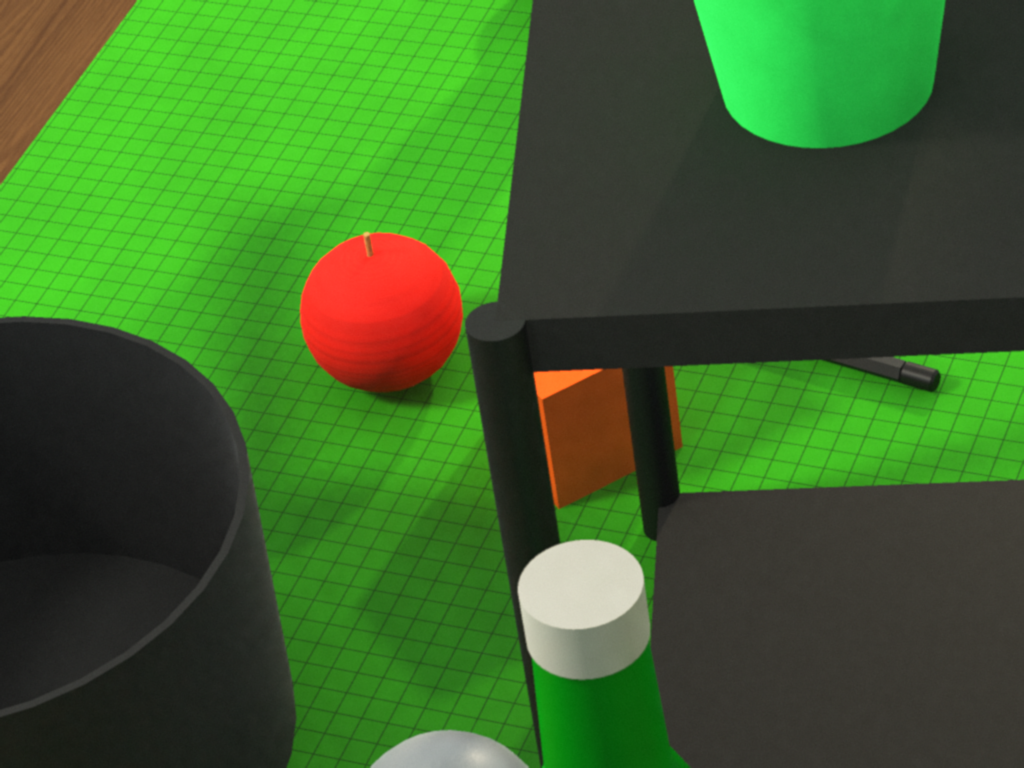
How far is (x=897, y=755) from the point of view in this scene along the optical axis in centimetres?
115.1

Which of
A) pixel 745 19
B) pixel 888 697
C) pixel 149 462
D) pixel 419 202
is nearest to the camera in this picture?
pixel 745 19

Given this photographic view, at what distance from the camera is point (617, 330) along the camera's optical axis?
0.85 m

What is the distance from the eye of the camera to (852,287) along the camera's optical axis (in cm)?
84.7

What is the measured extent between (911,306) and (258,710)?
39.5 centimetres

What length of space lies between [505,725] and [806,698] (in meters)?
0.11

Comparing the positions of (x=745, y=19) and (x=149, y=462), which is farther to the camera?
(x=149, y=462)

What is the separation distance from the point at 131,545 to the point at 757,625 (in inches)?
9.47

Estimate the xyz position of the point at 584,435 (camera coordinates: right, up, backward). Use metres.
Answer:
(0.027, -0.019, -1.271)

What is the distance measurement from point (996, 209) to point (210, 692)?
376mm

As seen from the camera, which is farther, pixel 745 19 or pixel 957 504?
pixel 957 504

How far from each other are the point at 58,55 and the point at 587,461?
1.81 m

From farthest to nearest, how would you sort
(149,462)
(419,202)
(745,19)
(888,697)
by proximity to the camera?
1. (419,202)
2. (149,462)
3. (888,697)
4. (745,19)

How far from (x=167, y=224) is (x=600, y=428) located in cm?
25.8

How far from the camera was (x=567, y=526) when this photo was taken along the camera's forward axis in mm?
1278

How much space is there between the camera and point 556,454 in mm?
1269

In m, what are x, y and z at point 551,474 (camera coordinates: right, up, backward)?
(0.015, -0.033, -1.276)

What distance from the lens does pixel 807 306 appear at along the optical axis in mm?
844

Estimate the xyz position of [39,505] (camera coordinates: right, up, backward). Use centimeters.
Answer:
(-17.4, -4.5, -127.9)

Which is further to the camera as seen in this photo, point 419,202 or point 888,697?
point 419,202

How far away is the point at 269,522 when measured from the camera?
4.263ft

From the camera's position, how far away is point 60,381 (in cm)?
123.8

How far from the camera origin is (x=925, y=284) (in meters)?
0.84
